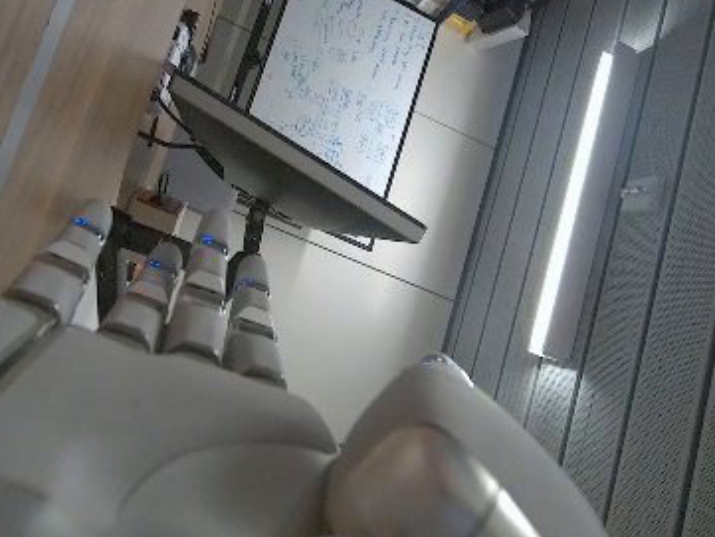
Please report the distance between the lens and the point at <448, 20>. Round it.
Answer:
2.5 m
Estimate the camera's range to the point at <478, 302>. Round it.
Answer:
2.4 m
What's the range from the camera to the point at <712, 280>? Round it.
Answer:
1.5 m
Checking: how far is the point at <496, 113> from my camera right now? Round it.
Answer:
2.7 m
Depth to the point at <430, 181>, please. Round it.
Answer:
2.5 m
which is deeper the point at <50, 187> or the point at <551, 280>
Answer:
the point at <551, 280>
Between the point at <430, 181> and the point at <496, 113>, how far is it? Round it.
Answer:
0.6 m
